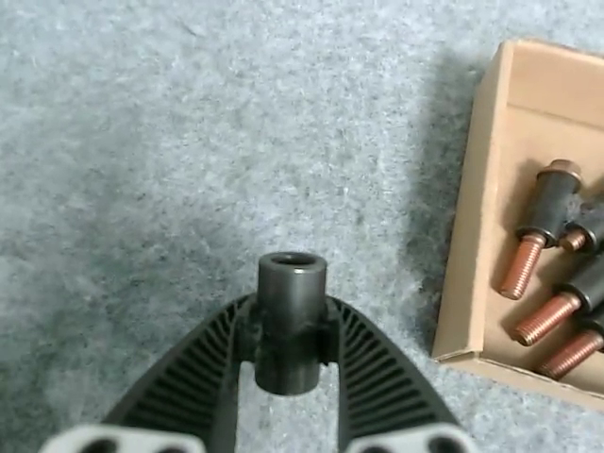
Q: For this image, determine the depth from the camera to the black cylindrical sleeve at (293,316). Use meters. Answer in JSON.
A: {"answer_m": 0.111}
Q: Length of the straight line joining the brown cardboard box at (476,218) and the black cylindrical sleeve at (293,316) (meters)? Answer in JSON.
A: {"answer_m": 0.101}
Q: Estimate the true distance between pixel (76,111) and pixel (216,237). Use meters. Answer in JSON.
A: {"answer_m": 0.101}
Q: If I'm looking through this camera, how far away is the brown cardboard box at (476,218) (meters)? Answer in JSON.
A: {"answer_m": 0.176}
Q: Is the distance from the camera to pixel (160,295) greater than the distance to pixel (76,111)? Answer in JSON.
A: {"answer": false}
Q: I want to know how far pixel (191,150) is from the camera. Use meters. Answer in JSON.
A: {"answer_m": 0.211}
